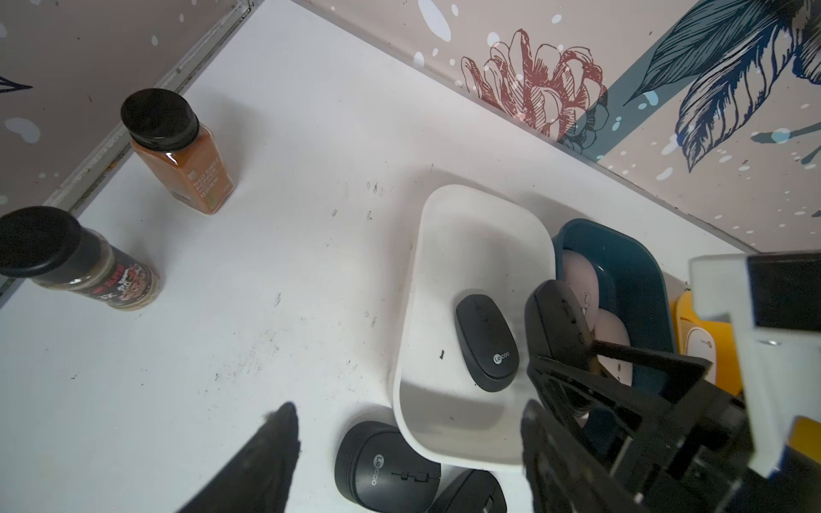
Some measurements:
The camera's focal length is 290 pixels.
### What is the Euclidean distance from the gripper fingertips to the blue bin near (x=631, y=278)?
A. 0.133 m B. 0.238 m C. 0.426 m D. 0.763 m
C

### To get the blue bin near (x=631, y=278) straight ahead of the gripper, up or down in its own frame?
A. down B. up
A

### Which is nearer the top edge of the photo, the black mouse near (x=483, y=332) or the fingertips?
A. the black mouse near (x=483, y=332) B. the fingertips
A

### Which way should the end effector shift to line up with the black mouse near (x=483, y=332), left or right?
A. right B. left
A

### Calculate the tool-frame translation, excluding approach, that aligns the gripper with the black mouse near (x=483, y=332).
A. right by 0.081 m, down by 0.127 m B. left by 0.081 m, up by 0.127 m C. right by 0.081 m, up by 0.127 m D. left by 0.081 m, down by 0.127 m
A

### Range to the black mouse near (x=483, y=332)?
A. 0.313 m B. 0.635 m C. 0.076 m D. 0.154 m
A

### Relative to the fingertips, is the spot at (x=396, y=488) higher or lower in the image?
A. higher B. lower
B

